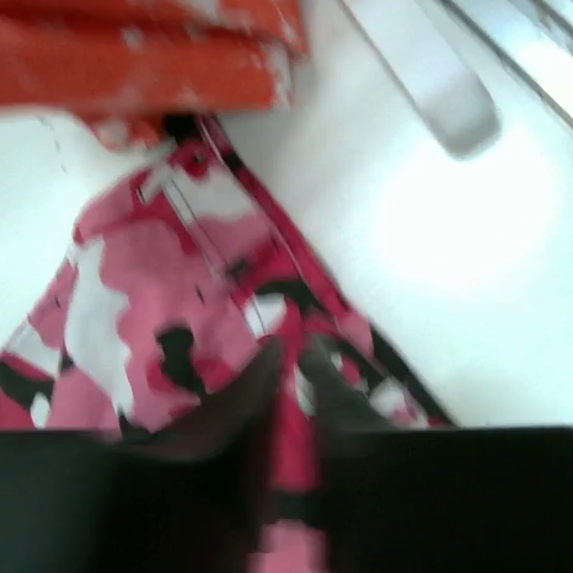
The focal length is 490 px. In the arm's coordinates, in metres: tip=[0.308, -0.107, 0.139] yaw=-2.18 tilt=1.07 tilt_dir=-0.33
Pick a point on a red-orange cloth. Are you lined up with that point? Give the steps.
Red-orange cloth: pixel (132, 53)
Going straight down, the gripper lands at: (404, 342)
Gap right in the picture ≈ -0.079 m
Gap up in the picture ≈ 0.123 m
Picture right, in the arm's axes = (cos(yaw), sin(yaw)) = (cos(-2.18), sin(-2.18)) = (-0.572, -0.820)
Picture up, in the arm's axes = (-sin(yaw), cos(yaw)) = (0.820, -0.572)
Move = gap right · picture right + gap up · picture up = -0.079 · (-0.572, -0.820) + 0.123 · (0.820, -0.572) = (0.146, -0.006) m
New position = tip + move = (0.308, -0.107) + (0.146, -0.006) = (0.454, -0.113) m
Length of the move = √(0.146² + (-0.006)²) = 0.146 m
Lined up (within 0.02 m)? 0.146 ≥ 0.02, so no
